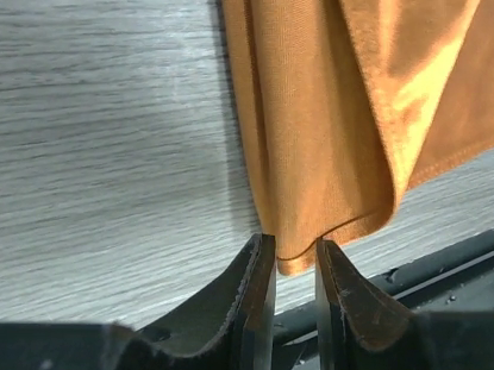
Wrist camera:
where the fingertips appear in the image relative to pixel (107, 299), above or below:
above
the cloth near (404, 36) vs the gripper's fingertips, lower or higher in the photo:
higher
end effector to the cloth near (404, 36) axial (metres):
0.070
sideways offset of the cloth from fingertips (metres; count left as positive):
-0.040
